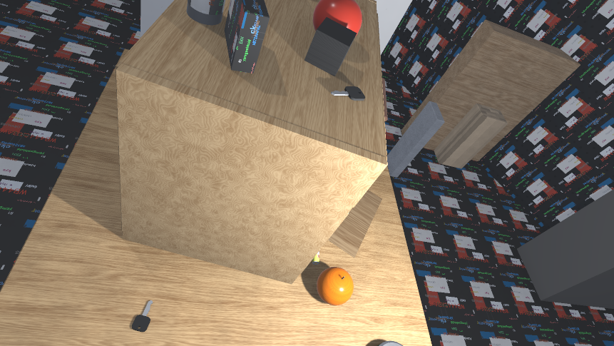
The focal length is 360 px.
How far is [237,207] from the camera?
1.736ft

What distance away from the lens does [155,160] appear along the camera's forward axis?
471mm

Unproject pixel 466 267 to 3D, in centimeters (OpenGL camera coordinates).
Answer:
(95.7, -56.8, -216.9)

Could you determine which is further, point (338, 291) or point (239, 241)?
point (338, 291)

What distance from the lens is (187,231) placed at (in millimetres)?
591

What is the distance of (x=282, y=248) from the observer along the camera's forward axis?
59.9 centimetres

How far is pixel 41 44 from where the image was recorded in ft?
6.876

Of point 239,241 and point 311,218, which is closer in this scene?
point 311,218

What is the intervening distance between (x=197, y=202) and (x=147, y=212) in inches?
3.72

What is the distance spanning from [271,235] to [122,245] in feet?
0.884

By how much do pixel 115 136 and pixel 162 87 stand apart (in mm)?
450

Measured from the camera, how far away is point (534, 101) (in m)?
2.488

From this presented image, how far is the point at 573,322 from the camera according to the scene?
2193 millimetres

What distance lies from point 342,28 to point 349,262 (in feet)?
1.553

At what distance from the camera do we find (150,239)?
2.042 feet

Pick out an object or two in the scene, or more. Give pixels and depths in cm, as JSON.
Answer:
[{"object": "box", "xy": [245, 29], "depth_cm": 40.4}, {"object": "cube", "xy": [329, 46], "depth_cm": 49.0}, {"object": "key", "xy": [142, 319], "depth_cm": 56.3}]

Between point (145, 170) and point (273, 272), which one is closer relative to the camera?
point (145, 170)

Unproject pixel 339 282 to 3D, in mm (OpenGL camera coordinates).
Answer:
(58, -198, -655)
